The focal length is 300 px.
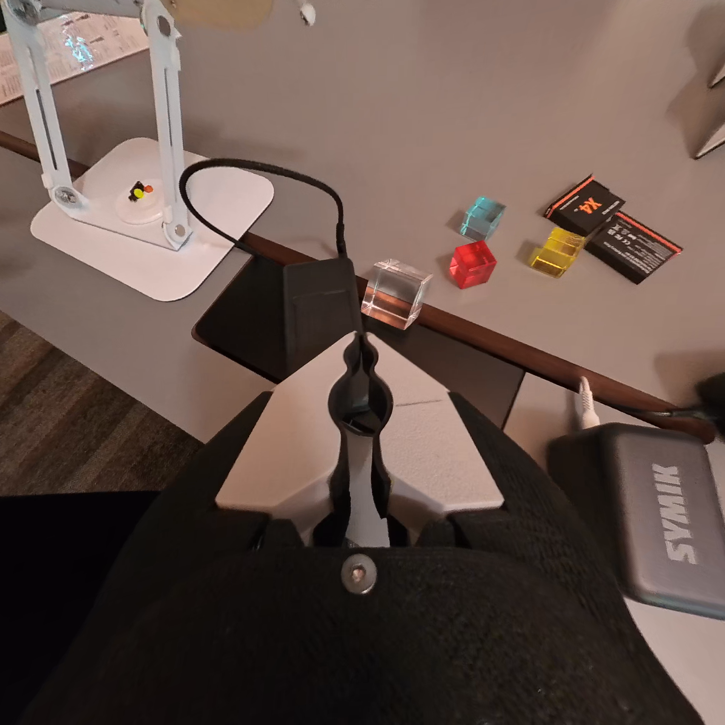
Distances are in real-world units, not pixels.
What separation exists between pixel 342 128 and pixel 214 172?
152 millimetres

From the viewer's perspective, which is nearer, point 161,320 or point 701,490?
point 701,490

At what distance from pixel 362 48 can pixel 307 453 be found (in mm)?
556

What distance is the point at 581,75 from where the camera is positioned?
351mm

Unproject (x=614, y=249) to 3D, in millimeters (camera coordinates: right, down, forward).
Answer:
(203, -91, 244)

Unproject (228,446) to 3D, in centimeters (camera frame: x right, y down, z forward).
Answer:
(-3.5, 2.2, 7.8)

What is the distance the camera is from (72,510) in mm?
286

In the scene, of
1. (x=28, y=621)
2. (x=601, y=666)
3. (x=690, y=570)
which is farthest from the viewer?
(x=28, y=621)

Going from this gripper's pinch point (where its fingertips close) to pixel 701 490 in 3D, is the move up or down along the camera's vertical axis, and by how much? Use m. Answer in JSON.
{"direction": "down", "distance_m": 0.070}

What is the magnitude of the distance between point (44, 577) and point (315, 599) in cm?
29.7

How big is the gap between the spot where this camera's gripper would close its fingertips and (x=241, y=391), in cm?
12.9

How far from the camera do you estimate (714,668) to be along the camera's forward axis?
15.5 cm

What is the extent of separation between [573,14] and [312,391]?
633 mm

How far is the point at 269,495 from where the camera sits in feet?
0.218

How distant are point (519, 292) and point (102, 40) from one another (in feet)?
2.387

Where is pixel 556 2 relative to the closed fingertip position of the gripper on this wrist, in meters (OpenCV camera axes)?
(0.266, -0.482, 0.265)

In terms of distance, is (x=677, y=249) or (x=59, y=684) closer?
(x=59, y=684)

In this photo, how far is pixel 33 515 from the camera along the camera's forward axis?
0.259 meters

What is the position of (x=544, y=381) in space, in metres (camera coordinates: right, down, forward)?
(0.131, 0.014, 0.219)

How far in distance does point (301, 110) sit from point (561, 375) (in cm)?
40.9

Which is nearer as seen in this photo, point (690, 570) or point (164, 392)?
point (690, 570)

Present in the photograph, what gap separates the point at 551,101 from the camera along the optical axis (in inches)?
13.30

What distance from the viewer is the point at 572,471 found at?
0.555ft

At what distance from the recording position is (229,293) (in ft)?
0.889

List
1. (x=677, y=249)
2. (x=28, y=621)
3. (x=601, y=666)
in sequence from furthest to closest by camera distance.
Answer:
(x=677, y=249)
(x=28, y=621)
(x=601, y=666)

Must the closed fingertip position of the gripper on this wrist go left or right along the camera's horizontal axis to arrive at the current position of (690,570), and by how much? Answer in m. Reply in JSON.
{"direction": "right", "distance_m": 0.134}

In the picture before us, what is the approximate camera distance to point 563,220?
0.265 metres
